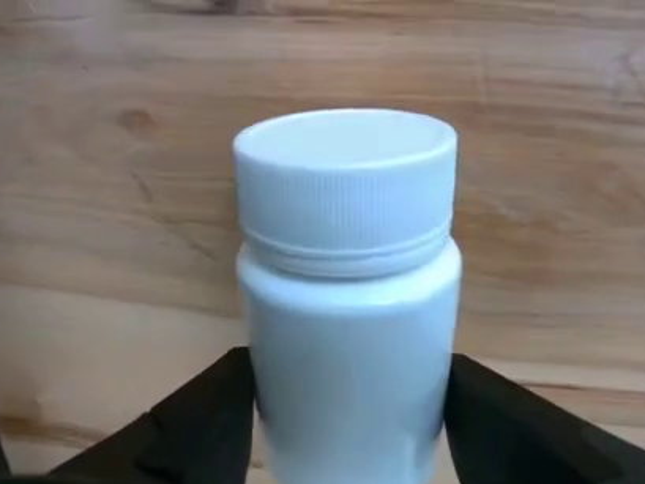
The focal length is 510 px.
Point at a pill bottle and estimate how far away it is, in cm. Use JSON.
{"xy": [347, 300], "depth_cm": 7.8}
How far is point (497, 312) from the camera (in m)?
0.123
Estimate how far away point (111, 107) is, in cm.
10.5
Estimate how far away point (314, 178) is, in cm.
7.1
